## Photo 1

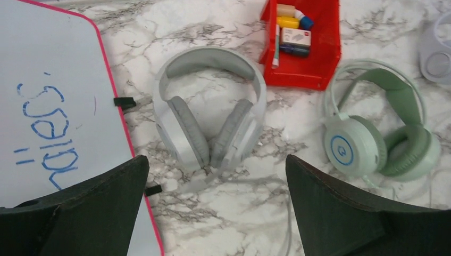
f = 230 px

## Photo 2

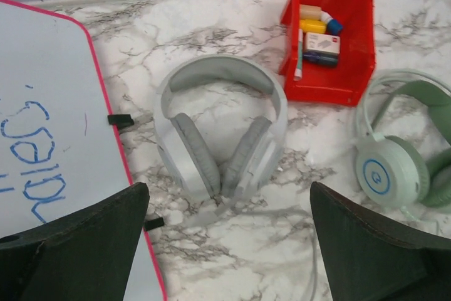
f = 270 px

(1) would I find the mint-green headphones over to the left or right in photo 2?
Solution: right
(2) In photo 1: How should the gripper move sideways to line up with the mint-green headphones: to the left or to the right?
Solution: right
